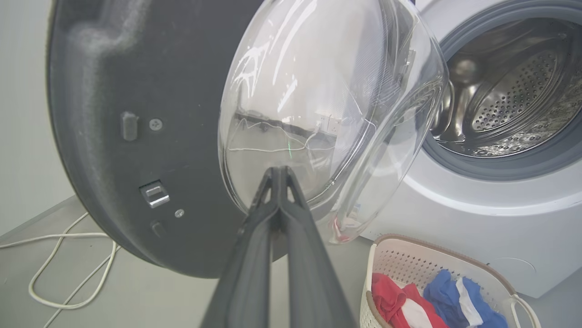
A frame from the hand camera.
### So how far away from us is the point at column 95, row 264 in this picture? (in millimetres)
583 millimetres

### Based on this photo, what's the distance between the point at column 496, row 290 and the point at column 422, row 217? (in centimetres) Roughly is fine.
20 centimetres

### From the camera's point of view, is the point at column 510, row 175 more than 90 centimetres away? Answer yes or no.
No

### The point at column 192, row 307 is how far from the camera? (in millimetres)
514 millimetres

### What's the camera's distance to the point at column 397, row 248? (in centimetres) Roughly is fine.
55 centimetres

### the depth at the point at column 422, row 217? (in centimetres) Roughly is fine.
56 centimetres

